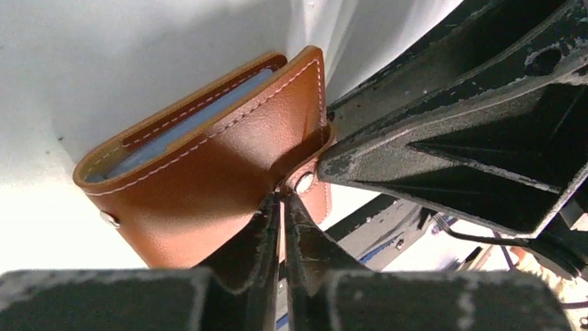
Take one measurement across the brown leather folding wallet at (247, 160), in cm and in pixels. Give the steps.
True size ≈ 7.9 cm
Edge pixels: (118, 228), (326, 120)
Apparent size = √((326 − 118)² + (228 − 120)²) = 234 px
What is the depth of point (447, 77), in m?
0.145
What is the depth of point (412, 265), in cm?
48.4
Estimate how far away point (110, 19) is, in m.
0.087
